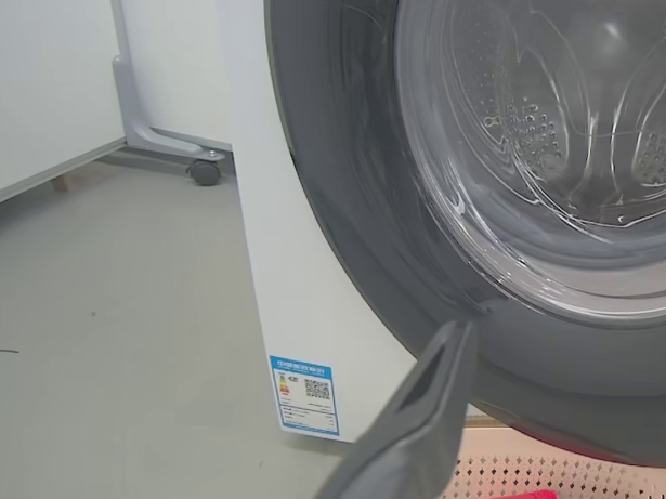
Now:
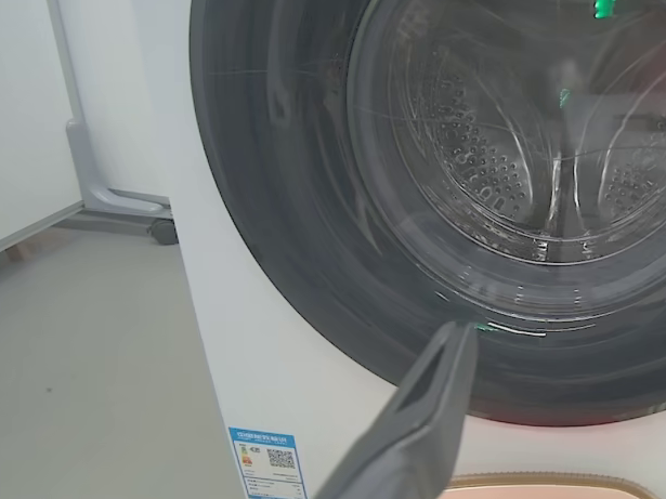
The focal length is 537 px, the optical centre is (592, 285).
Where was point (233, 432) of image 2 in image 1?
[273, 360]
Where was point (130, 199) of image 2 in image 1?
[171, 139]
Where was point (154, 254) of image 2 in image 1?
[193, 194]
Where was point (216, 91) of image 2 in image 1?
[283, 21]
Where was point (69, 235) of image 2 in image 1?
[111, 170]
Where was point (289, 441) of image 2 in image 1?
[326, 372]
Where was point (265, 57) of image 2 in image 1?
out of view
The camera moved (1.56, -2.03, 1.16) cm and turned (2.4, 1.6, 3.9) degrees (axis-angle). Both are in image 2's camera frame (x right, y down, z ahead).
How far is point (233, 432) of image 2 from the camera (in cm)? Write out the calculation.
In image 1: (273, 360)
Lens distortion: too large to triangulate
Estimated depth ≈ 50.8 cm
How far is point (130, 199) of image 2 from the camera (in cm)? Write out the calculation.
In image 1: (171, 139)
Lens distortion: too large to triangulate
Estimated depth ≈ 98.9 cm
